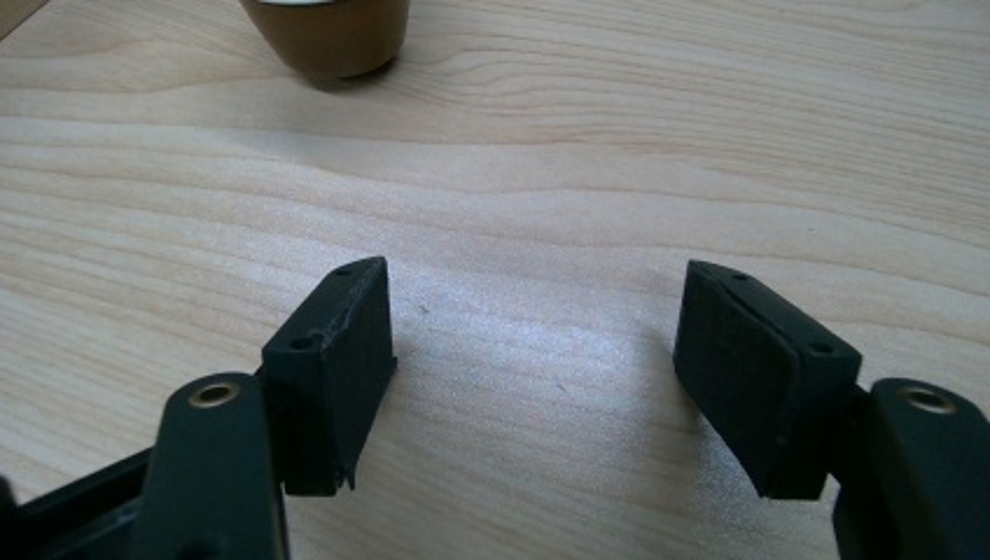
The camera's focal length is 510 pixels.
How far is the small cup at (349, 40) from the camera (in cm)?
13.2
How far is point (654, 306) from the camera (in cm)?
11.3
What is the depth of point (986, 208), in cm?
12.7
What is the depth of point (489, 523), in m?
0.091
